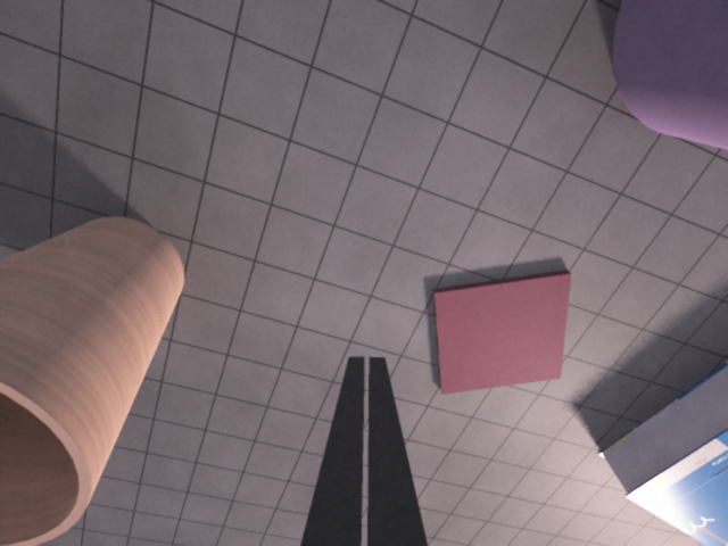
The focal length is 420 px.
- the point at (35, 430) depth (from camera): 16 centimeters
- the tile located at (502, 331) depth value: 23 centimeters
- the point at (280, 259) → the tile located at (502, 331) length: 13 centimeters
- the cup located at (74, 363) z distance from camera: 12 centimeters
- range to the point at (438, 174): 19 centimeters
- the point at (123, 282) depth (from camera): 16 centimeters
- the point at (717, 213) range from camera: 21 centimeters
